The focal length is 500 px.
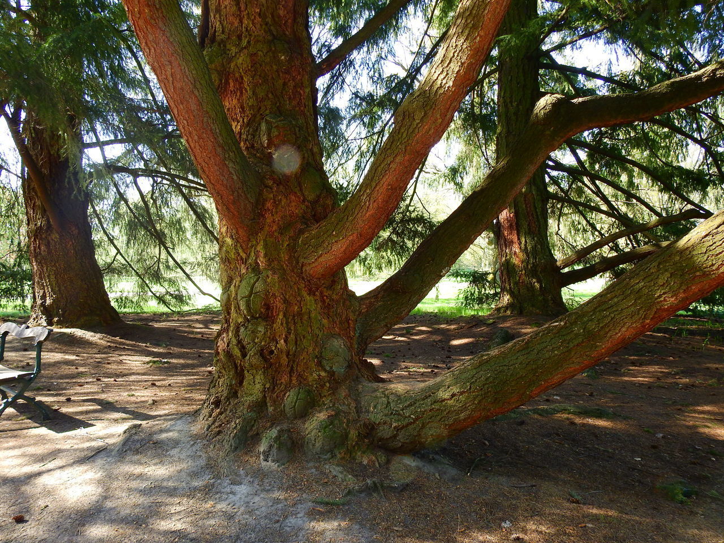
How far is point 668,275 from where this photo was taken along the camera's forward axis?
2244mm

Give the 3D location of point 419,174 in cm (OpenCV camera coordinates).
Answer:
(84, -141, 727)

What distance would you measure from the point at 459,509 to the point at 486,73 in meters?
6.82

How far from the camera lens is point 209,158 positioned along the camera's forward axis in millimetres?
2795

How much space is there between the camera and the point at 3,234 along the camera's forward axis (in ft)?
32.4

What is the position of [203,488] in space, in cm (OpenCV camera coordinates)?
(-88, 120, 276)

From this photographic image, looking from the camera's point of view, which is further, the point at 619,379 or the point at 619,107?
the point at 619,379

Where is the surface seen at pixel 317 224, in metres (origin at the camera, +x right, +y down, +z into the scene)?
(-0.29, -0.30, 3.22)

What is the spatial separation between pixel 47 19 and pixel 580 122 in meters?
6.31

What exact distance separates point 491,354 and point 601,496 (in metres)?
0.98

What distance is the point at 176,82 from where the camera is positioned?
2.60m

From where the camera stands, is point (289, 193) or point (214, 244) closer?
point (289, 193)

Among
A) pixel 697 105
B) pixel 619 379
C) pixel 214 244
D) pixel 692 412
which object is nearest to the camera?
pixel 692 412

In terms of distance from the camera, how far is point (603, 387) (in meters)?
5.19

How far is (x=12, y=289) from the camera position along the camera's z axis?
31.6ft

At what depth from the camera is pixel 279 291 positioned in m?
3.18

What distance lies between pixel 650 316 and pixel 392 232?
5.87m

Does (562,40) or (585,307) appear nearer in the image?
(585,307)

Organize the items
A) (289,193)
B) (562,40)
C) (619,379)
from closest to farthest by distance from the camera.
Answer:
(289,193) → (619,379) → (562,40)

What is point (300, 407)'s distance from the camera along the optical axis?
122 inches

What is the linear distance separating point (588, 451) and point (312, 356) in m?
1.98

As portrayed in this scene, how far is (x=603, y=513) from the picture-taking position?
2.56 meters

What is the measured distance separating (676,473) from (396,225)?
18.1 feet
